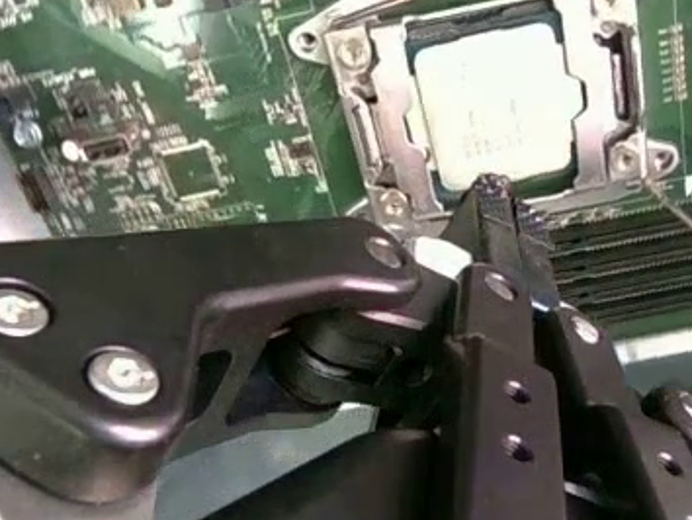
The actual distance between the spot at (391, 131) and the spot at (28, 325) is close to 159 millimetres.
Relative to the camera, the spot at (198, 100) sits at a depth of 230 millimetres.
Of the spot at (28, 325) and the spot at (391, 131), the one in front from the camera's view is the spot at (28, 325).
